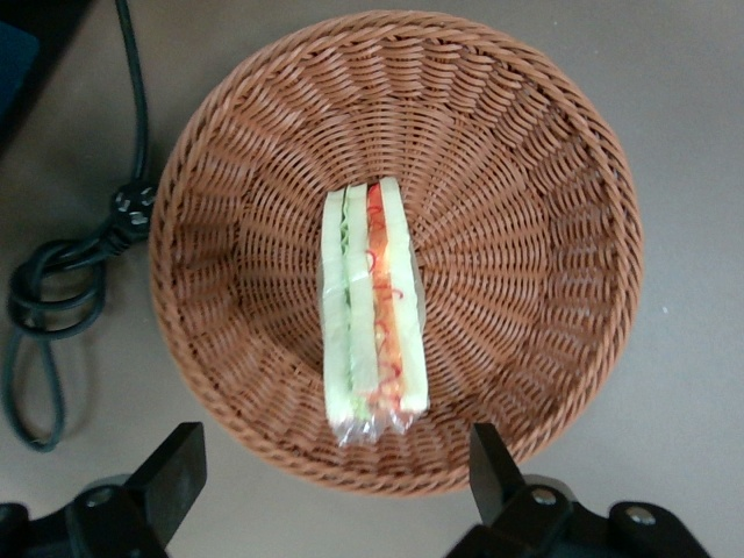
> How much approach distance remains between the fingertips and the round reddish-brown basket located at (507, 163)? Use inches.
6.0 inches
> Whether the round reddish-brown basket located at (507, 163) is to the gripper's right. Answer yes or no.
Yes
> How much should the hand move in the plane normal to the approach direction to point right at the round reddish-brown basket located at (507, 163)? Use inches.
Right: 3.9 inches, up: 4.3 inches
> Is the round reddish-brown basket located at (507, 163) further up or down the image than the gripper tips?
Up
